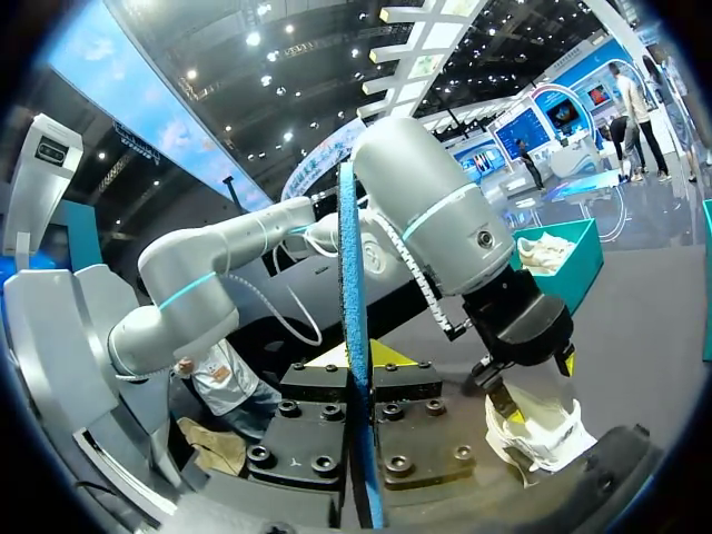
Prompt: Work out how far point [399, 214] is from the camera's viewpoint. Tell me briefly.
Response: Measured from the camera, point [399, 214] is 0.21m away.

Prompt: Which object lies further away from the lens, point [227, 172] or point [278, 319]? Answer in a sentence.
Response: Looking at point [227, 172] and point [278, 319], the one further back is point [227, 172].

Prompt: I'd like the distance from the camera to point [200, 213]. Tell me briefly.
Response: The distance between the lens and point [200, 213] is 5.64m.

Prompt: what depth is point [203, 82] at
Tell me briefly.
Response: The camera's distance to point [203, 82] comes out to 3.13m.

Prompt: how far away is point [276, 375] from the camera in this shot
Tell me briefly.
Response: From the viewpoint of this photo, point [276, 375] is 2.50m away.

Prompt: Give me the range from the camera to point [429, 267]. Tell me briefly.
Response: The scene depth at point [429, 267] is 0.21m.

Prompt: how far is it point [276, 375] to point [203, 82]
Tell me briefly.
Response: Going straight from point [276, 375] to point [203, 82] covers 5.73m.

